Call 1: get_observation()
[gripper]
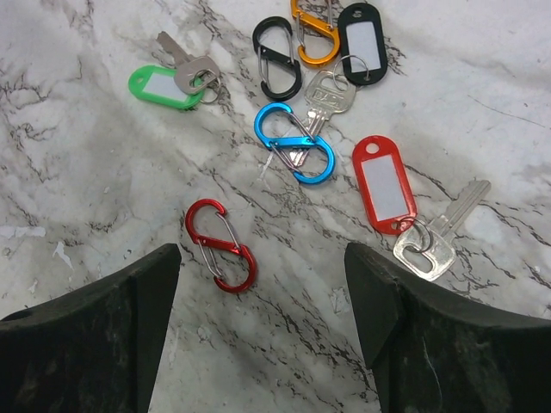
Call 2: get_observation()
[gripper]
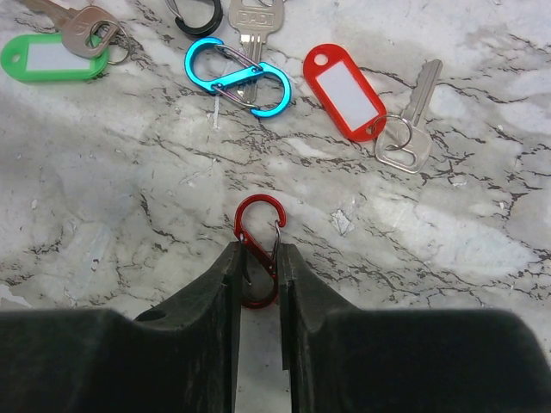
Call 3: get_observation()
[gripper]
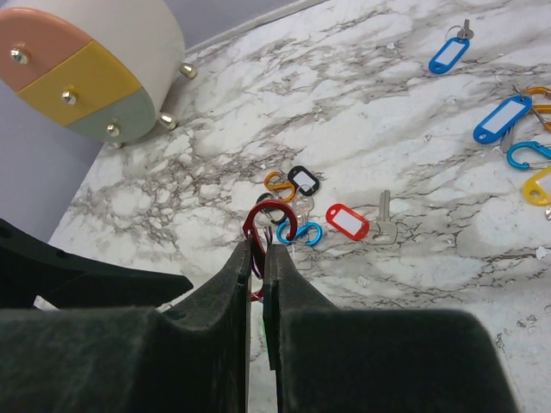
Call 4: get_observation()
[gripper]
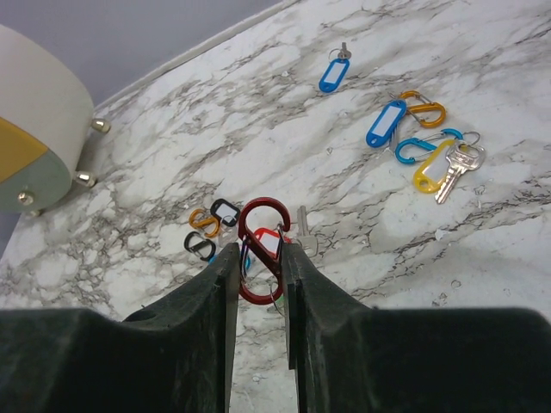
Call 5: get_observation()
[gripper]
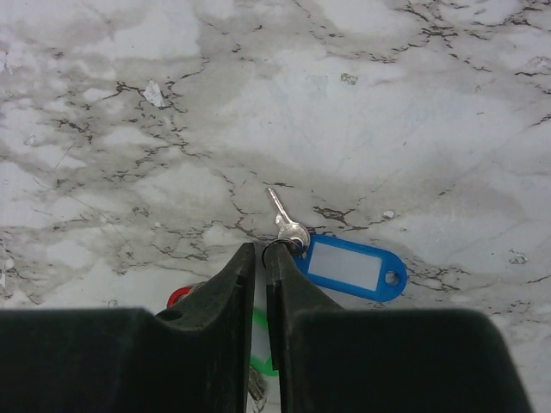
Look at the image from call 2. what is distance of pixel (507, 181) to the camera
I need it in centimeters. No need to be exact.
15 cm
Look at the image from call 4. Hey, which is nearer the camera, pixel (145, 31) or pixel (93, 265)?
pixel (93, 265)
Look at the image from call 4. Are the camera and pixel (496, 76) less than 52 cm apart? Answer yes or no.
yes
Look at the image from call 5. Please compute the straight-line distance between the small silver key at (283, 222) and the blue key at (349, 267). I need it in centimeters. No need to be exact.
4 cm
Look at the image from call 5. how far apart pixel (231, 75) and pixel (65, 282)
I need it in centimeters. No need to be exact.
13 cm
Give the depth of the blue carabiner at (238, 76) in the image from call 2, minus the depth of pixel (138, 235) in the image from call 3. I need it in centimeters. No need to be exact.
-33 cm
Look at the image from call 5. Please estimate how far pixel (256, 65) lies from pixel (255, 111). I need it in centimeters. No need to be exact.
2 cm
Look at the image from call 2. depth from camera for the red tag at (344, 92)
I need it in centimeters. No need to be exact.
15 cm
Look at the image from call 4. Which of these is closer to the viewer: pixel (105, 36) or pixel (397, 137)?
pixel (397, 137)
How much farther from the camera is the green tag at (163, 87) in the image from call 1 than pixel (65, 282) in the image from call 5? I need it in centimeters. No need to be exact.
3 cm
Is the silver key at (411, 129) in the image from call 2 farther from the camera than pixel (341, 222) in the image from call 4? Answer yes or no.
no
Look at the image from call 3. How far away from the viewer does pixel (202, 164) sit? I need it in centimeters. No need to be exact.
48 cm
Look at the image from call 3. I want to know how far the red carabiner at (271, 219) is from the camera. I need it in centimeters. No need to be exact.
36 cm
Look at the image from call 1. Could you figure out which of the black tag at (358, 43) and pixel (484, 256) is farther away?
the black tag at (358, 43)
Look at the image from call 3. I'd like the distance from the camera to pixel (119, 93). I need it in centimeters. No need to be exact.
50 cm
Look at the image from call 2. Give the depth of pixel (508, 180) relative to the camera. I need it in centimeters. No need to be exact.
15 cm
